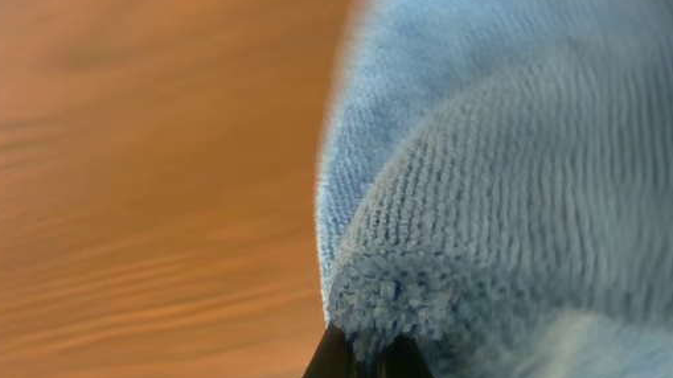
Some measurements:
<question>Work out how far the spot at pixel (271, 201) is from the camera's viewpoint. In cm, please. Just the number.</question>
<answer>20.5</answer>
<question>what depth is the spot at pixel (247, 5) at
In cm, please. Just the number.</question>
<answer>22.6</answer>
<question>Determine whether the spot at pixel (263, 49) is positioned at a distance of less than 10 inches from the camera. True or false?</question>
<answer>True.</answer>
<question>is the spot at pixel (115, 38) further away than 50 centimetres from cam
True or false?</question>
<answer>False.</answer>
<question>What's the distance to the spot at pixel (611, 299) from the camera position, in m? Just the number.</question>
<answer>0.138</answer>
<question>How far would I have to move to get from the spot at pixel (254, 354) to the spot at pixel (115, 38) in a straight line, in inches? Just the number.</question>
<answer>8.0</answer>
